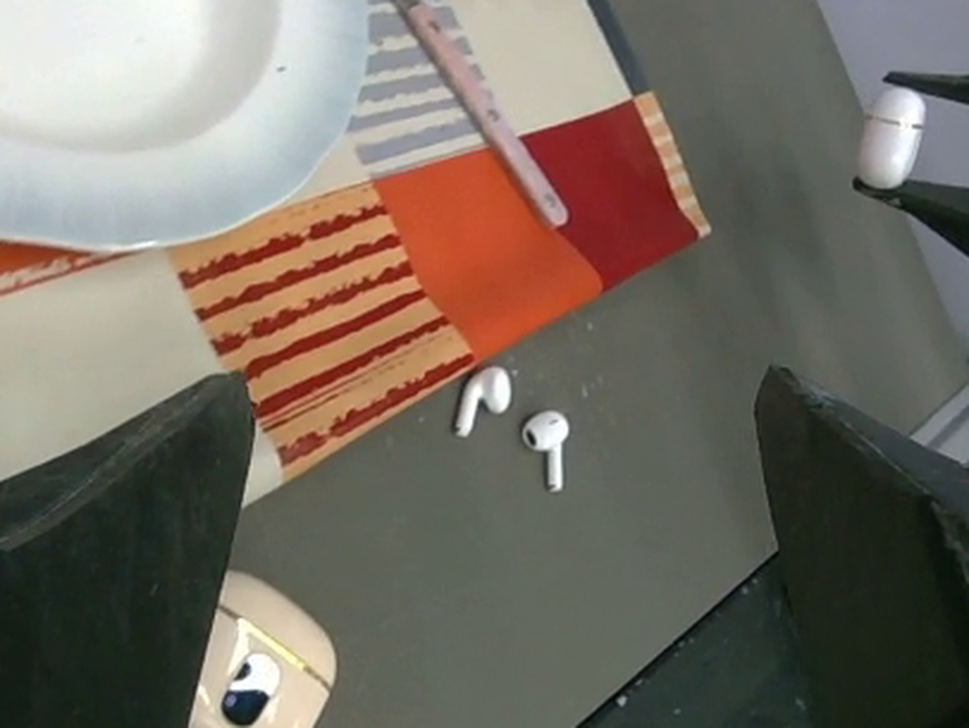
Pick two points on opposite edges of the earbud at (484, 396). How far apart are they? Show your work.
True span ~ 2.9 cm
Opposite edges: (454, 427), (506, 375)
Span in pixels = sqrt((506 - 454)**2 + (427 - 375)**2) = 74 px
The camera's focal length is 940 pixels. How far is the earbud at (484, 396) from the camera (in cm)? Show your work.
Distance from the camera = focal length * true span / span in pixels = 940 * 2.9 / 74 = 36.8 cm
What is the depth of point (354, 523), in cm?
31.7
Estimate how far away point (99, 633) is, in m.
0.096
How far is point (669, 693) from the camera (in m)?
0.389
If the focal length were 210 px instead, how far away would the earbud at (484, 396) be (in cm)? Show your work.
Distance from the camera = focal length * true span / span in pixels = 210 * 2.9 / 74 = 8.2 cm
